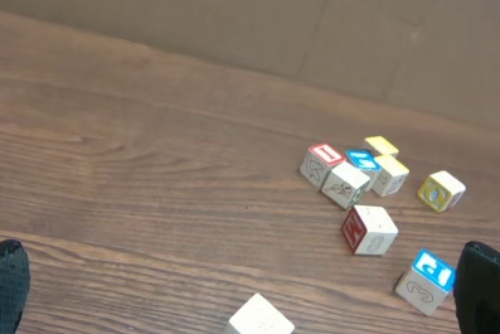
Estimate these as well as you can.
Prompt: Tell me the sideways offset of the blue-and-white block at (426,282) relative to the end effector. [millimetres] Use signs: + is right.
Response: 142

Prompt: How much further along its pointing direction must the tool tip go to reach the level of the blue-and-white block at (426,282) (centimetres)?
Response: 14.8

